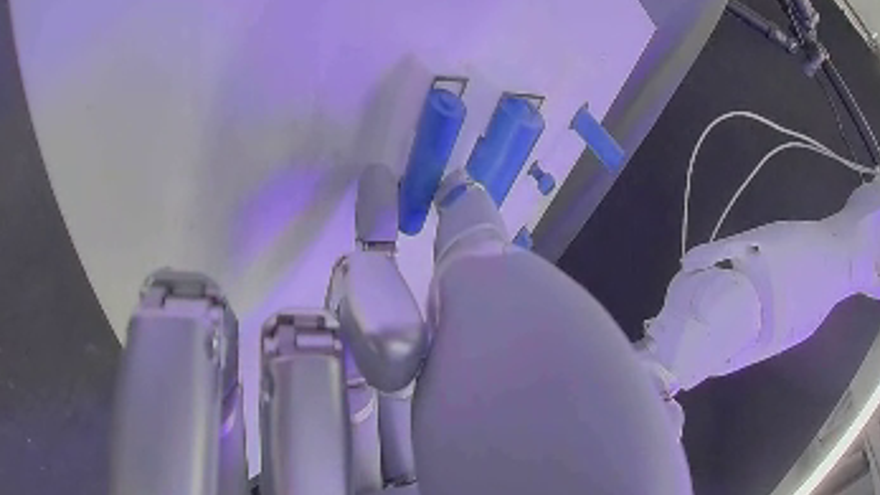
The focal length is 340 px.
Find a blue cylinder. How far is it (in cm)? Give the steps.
Location: (516, 123)
Endpoints: (483, 135), (526, 158)
Apparent size = sqrt((526 - 483)**2 + (158 - 135)**2) = 49 px
True size ~ 2.1 cm
Distance from the camera = focal length * true size / apparent size = 340 * 2.1 / 49 = 14.6 cm
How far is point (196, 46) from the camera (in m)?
0.06
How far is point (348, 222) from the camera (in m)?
0.15
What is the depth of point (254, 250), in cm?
11.8
